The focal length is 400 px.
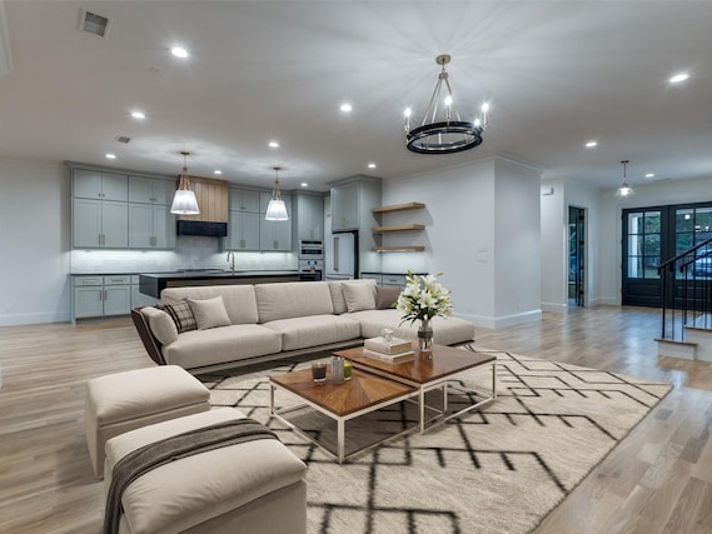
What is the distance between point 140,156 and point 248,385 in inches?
189

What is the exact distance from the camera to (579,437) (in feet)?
8.28

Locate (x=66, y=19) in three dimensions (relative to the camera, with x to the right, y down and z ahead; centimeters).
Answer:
(-203, -174, 271)

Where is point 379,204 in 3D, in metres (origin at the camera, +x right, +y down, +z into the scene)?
(0.49, -1.31, 8.30)

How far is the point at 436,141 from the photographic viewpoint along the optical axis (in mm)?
5403

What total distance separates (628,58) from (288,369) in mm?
4089

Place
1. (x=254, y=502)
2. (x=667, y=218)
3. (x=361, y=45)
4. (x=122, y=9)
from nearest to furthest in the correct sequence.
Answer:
(x=254, y=502) → (x=122, y=9) → (x=361, y=45) → (x=667, y=218)

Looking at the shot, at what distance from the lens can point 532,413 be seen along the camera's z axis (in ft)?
9.50

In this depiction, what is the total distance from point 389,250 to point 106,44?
5708 millimetres

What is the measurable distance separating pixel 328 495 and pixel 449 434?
974 mm

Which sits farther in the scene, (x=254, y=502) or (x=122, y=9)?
(x=122, y=9)

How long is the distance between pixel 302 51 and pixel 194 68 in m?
1.01

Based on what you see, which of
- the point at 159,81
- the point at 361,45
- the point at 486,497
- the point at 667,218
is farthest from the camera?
the point at 667,218

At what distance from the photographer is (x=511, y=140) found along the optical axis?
5613 mm

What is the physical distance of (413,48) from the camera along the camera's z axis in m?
3.13

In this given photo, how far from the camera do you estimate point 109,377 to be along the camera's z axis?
7.69ft

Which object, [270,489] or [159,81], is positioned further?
[159,81]

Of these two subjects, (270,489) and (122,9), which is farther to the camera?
(122,9)

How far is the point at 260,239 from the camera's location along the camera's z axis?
9037mm

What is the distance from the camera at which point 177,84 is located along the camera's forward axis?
3.72 m

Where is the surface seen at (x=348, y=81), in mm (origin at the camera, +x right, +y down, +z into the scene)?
(-73, -1733, 3699)

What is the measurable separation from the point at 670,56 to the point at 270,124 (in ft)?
13.0

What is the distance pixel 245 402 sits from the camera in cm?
307
